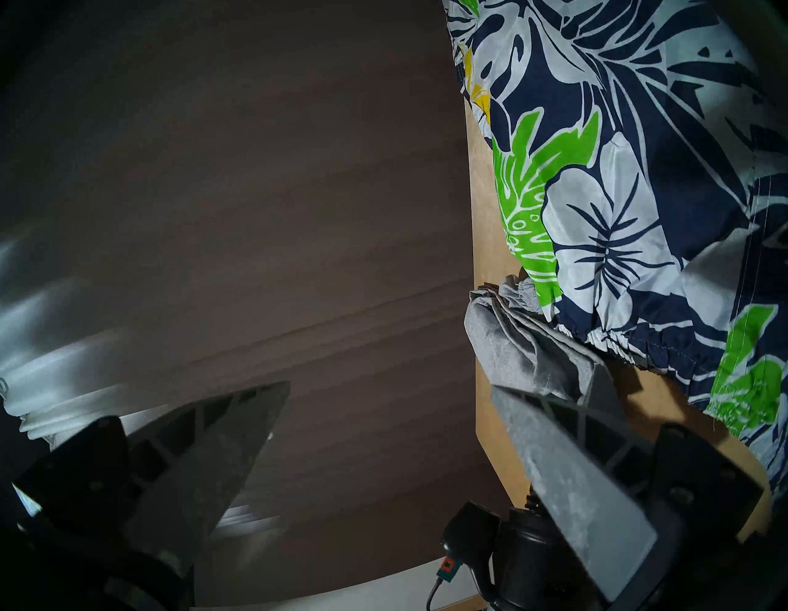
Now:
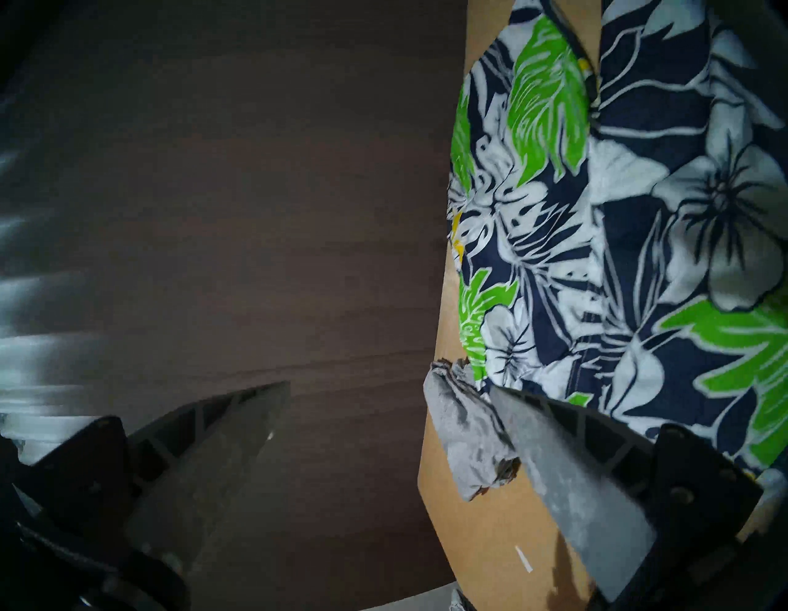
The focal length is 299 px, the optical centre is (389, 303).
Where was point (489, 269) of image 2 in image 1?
[540, 109]
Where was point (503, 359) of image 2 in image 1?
[590, 262]
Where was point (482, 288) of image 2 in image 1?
[534, 145]
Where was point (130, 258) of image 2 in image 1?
[120, 243]
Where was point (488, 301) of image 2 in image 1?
[549, 164]
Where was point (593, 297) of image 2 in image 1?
[755, 97]
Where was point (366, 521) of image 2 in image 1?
[432, 461]
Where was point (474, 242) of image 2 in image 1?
[504, 74]
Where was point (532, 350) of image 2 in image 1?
[651, 233]
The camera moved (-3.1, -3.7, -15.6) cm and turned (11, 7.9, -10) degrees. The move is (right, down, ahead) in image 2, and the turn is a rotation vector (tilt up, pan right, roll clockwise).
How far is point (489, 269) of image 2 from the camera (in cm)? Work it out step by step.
In image 1: (540, 109)
Lens distortion: too large to triangulate
Depth by eye ~ 39.2 cm
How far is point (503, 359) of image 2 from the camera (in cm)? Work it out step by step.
In image 1: (590, 262)
Lens distortion: too large to triangulate
Depth by eye ~ 36.8 cm
